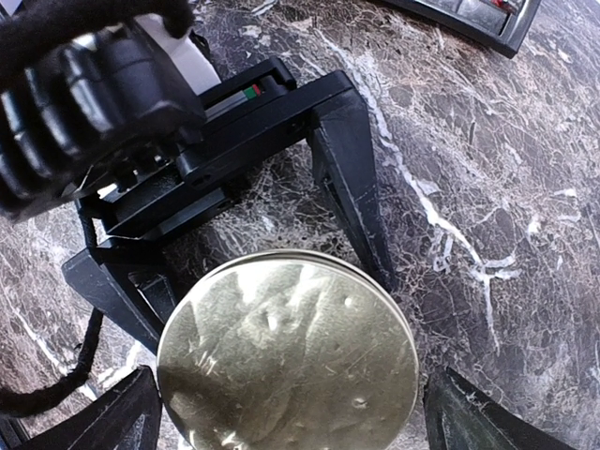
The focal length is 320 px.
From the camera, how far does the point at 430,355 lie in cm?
15.1

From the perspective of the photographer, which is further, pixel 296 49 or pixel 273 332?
pixel 296 49

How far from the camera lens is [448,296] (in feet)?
0.511

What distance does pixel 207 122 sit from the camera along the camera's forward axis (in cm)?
10.4

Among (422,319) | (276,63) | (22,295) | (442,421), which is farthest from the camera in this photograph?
(22,295)

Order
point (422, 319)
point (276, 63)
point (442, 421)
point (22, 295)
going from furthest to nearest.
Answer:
point (22, 295) → point (422, 319) → point (276, 63) → point (442, 421)

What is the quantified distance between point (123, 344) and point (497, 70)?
0.304 metres

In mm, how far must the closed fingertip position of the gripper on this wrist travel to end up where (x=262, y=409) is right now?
12

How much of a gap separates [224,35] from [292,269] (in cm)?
18.9

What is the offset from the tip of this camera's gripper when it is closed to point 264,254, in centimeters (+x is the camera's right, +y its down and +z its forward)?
(-0.8, -4.3, 0.0)

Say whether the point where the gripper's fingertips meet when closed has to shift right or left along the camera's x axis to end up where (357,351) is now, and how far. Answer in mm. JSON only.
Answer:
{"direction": "right", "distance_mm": 18}

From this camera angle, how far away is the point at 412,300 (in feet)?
0.516

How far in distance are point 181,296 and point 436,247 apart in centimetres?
13.7

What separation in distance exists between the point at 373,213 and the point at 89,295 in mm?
114

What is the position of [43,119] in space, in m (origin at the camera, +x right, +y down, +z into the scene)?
(-0.030, -0.013, 0.030)

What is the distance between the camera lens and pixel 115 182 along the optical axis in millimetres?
113

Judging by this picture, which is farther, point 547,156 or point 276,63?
point 547,156

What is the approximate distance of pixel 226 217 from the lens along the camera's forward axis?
17.3 cm

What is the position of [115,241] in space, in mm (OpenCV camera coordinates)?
(-78, 7, 129)

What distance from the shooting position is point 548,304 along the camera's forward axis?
0.486 ft

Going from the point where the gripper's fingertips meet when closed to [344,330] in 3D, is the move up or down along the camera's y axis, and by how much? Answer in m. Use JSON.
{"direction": "up", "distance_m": 0.023}

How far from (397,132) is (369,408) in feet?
0.477

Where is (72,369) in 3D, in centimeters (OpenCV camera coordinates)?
(-14.2, 9.4, 16.2)

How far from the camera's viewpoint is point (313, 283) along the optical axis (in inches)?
3.37

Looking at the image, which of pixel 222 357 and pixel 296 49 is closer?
pixel 222 357

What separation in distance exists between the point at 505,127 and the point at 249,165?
0.165 meters

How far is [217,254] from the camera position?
17.0 cm
